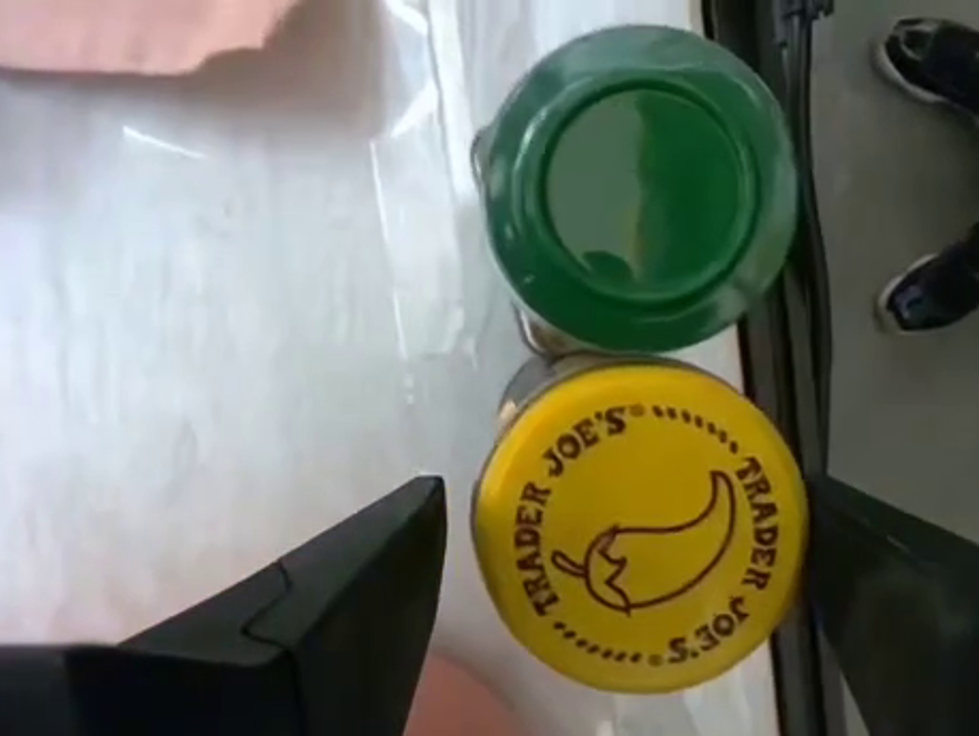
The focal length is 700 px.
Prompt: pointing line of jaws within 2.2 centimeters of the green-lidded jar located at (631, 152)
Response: no

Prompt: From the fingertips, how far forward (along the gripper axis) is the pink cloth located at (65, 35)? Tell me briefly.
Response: The approach-axis offset between the TCP and the pink cloth located at (65, 35) is 9.9 centimeters.

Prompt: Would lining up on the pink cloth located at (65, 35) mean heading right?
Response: no

